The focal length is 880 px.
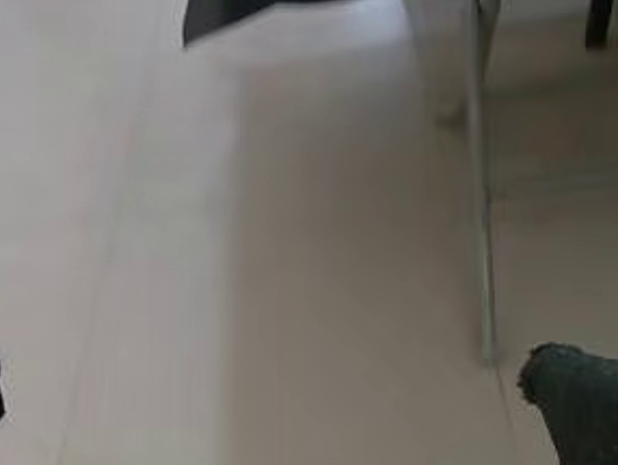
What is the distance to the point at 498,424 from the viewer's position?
0.996 meters

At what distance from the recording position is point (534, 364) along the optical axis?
4.36 inches

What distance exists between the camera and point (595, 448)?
94mm

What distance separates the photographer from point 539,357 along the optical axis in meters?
0.110
